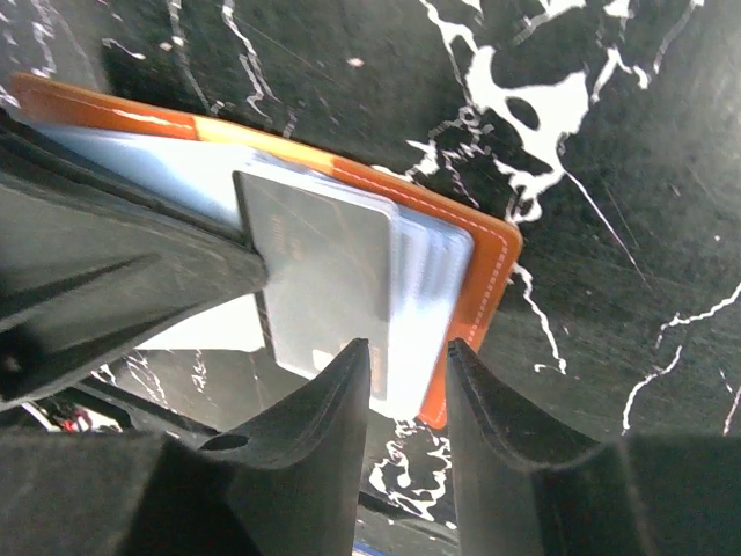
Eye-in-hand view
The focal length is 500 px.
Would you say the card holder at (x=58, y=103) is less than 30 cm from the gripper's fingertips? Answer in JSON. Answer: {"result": true}
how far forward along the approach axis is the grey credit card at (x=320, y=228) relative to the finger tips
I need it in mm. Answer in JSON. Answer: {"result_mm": 27}
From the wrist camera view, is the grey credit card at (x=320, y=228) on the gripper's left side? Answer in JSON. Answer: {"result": true}
